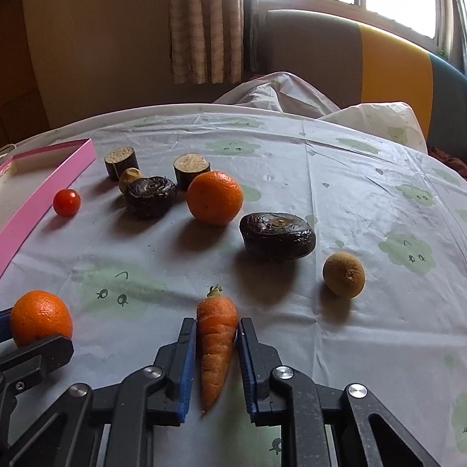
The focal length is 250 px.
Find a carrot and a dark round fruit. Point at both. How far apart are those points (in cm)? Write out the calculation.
Carrot: pixel (217, 317), depth: about 11.4 cm
Dark round fruit: pixel (276, 236), depth: about 13.4 cm
Offset in the image plane: about 5.2 cm
Depth offset = 13.4 - 11.4 = 2.0 cm
Distance = sqrt(offset in the image plane^2 + depth offset^2) = sqrt(5.2^2 + 2.0^2) = 5.6 cm
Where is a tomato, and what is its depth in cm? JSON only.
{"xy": [66, 202], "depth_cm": 19.2}
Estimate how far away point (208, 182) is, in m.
0.162
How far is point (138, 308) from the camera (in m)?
0.138
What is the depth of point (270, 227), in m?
0.142
